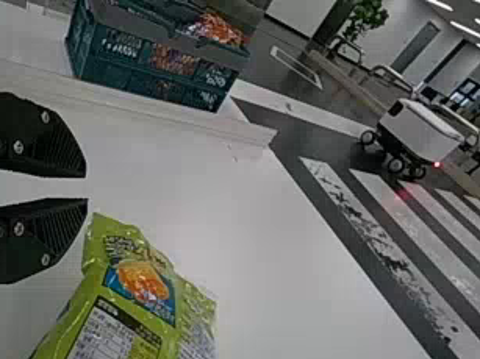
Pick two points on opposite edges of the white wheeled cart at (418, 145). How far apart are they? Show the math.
Actual span ≈ 79.3 cm
Endpoints: (387, 114), (436, 163)
Apparent span = √((436 - 387)² + (163 - 114)²) = 69 px
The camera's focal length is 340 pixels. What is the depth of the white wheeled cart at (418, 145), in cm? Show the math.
Distance from the camera = focal length × actual span / apparent span = 340 × 79.3 / 69 = 390.8 cm
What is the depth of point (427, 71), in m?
12.156
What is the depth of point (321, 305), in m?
0.466
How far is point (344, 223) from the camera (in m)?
2.432
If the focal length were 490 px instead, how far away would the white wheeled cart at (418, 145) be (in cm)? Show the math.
Distance from the camera = focal length × actual span / apparent span = 490 × 79.3 / 69 = 563.1 cm
